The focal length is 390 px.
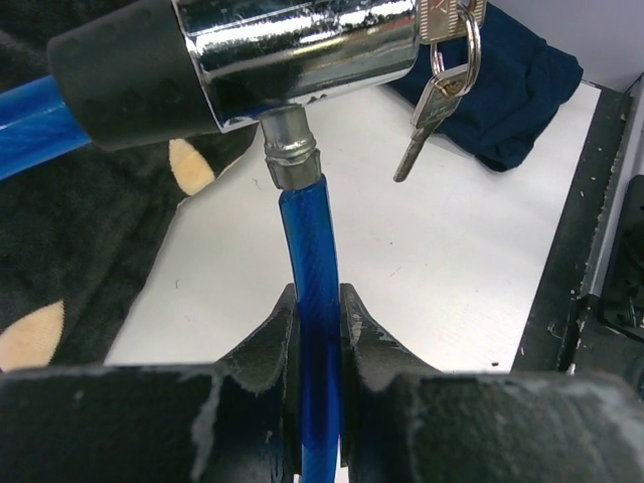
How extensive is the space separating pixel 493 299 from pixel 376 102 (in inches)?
11.05

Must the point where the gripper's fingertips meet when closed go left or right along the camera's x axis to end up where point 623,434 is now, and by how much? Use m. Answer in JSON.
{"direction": "right", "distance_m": 0.026}

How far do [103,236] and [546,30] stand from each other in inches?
25.10

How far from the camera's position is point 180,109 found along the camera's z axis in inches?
2.44

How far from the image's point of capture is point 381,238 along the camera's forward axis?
0.405 metres

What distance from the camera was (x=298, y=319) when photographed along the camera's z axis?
105 mm

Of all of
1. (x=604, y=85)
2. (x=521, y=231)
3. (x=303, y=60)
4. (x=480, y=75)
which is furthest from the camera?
(x=604, y=85)

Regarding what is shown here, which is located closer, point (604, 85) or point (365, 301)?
point (365, 301)

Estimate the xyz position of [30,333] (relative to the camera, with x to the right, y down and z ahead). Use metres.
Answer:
(-0.214, 0.067, 0.280)

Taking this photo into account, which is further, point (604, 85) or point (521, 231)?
point (604, 85)

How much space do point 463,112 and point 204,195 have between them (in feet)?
0.981

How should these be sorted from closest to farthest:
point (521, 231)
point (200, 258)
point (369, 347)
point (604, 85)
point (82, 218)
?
point (369, 347) < point (82, 218) < point (200, 258) < point (521, 231) < point (604, 85)

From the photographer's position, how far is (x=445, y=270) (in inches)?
15.39

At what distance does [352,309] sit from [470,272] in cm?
30.9

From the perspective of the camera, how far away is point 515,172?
0.452m

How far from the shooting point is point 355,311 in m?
0.111

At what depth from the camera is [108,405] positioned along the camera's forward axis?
0.105ft

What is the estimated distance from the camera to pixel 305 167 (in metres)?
0.082

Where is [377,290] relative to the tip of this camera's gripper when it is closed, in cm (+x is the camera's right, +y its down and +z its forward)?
(5.0, 2.8, 22.9)

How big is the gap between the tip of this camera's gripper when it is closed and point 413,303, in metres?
0.242

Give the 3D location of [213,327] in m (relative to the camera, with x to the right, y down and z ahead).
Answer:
(-0.104, 0.079, 0.356)

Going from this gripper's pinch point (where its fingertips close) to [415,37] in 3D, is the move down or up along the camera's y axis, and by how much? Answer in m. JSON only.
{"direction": "up", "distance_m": 0.055}

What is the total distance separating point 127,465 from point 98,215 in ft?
1.067

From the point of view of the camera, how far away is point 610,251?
40.4 centimetres

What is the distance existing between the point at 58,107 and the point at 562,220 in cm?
47.6

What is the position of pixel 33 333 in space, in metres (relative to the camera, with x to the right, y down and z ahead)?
(-0.213, 0.067, 0.281)

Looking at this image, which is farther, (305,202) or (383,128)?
(383,128)
